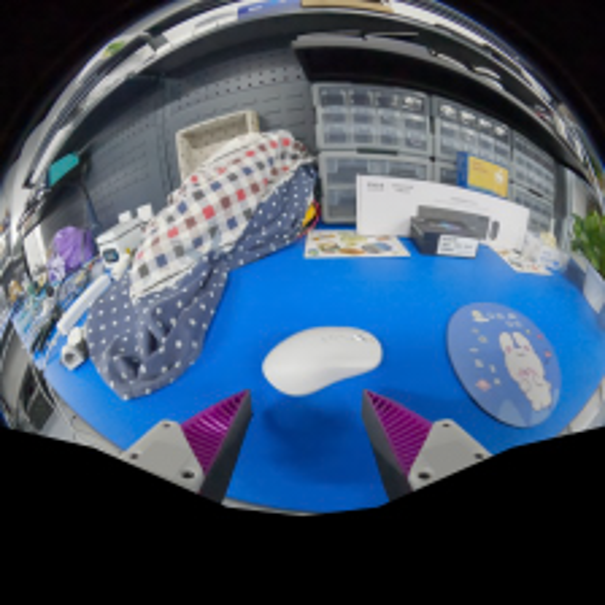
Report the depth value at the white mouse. 21.1 cm
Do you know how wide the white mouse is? 5.5 cm
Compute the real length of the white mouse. 11.4 cm
